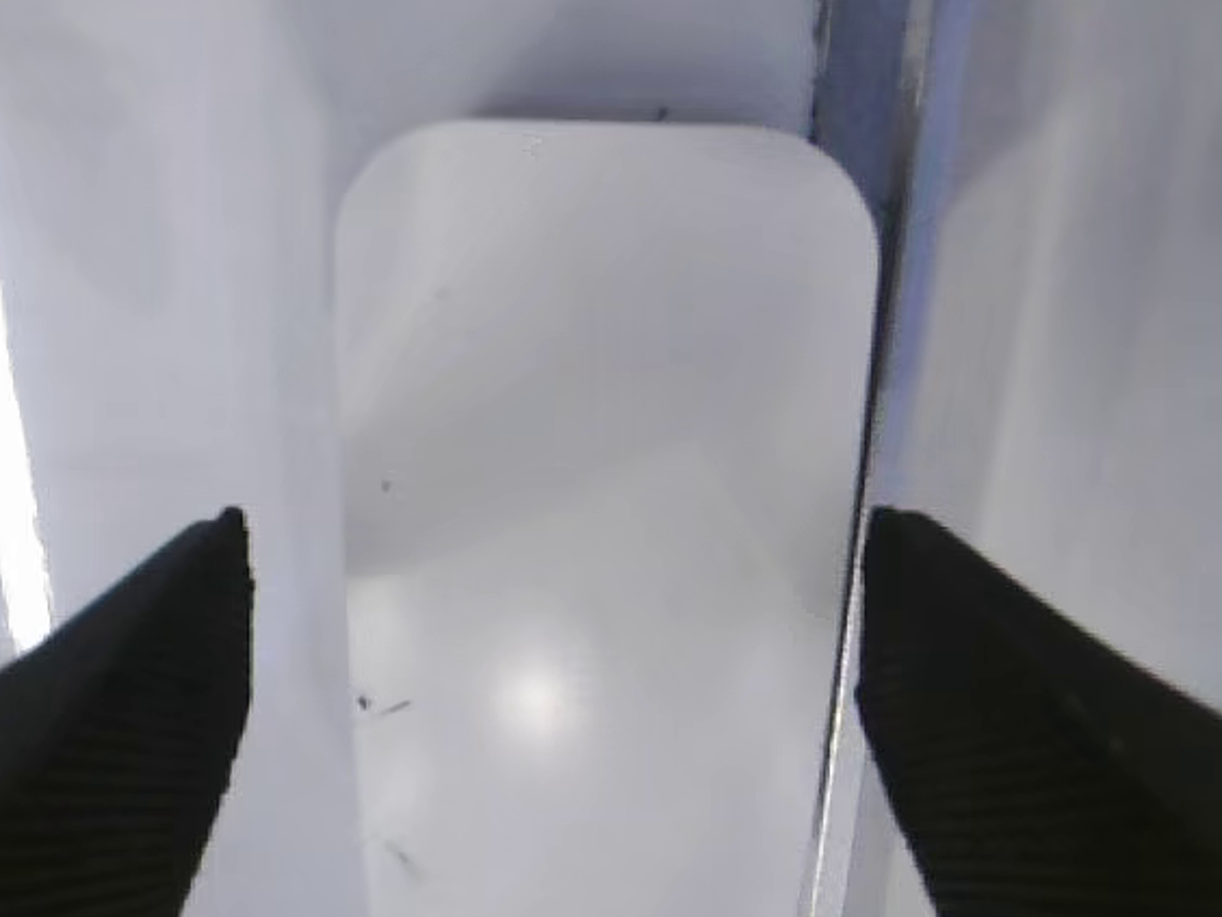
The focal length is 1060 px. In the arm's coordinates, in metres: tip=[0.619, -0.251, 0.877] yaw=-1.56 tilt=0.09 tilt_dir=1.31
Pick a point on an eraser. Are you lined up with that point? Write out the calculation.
Eraser: at (599, 356)
Spot straight below the gripper: (552, 559)
Gap right in the image ≈ 0.004 m
Gap up in the image ≈ 0.025 m
Image right, in the arm's axes = (cos(yaw), sin(yaw)) = (cos(-1.56), sin(-1.56)) = (0.011, -1.000)
Image up, in the arm's axes = (-sin(yaw), cos(yaw)) = (1.000, 0.011)
Move = gap right * image right + gap up * image up = 0.004 * (0.011, -1.000) + 0.025 * (1.000, 0.011) = (0.025, -0.004) m
Target = tip + move = (0.619, -0.251) + (0.025, -0.004) = (0.644, -0.255) m
Distance to move = sqrt(0.025^2 + (-0.004)^2) = 0.025 m
Lined up (within 0.02 m)? 0.025 >= 0.02, so no
